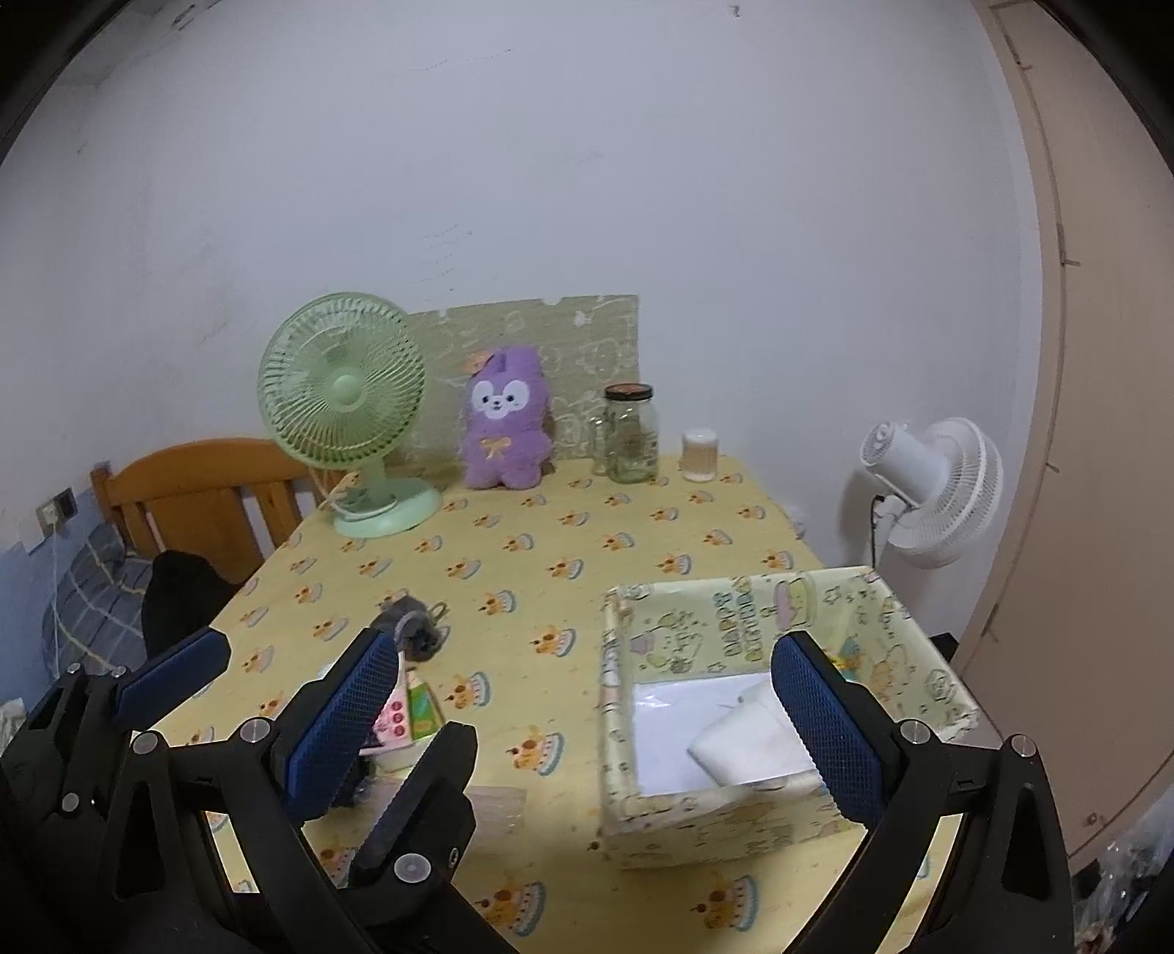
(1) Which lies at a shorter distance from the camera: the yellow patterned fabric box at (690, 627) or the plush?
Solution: The yellow patterned fabric box.
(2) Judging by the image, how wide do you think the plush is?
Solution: 11.8 cm.
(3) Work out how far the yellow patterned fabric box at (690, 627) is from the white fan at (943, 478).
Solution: 63.6 cm.
